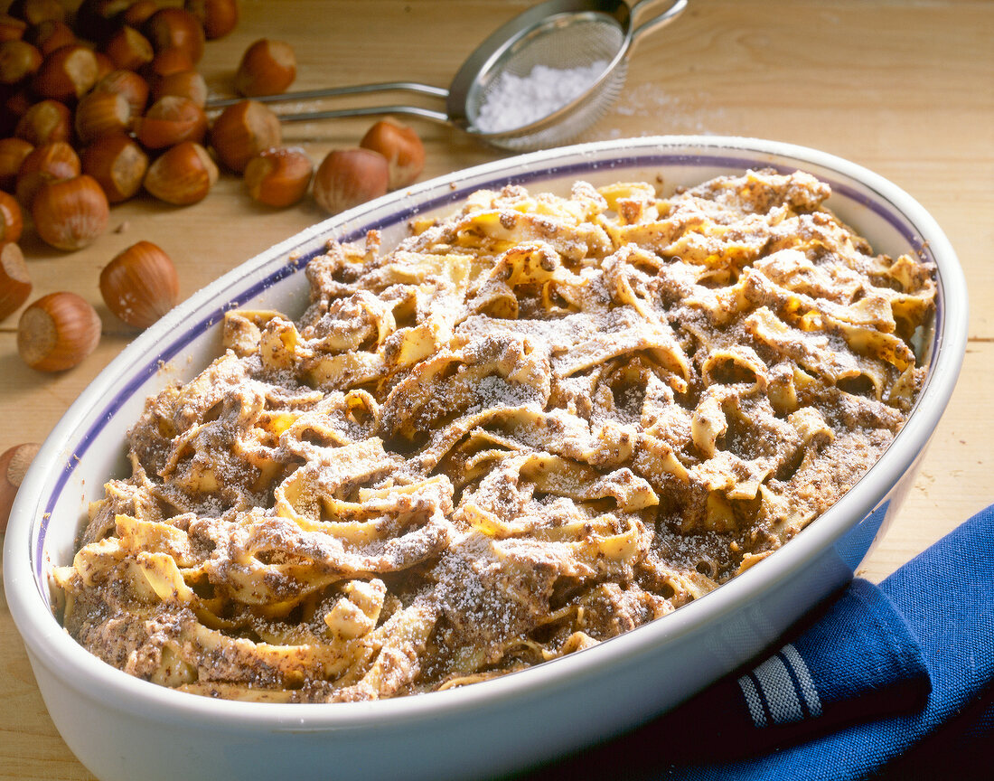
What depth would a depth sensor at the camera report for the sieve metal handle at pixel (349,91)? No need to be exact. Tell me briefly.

Around 45cm.

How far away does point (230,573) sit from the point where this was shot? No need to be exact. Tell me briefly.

Its depth is about 28cm.

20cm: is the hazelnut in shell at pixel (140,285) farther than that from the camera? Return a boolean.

true

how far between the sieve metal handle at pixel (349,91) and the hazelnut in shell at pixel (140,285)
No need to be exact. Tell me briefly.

11cm

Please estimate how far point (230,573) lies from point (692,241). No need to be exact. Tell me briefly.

Close to 12cm.

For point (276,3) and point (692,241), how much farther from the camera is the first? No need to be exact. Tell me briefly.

Something like 19cm.

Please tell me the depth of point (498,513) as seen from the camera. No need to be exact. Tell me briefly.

Point (498,513) sits about 28cm away.

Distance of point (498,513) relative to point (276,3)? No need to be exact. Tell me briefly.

I'd say 29cm.

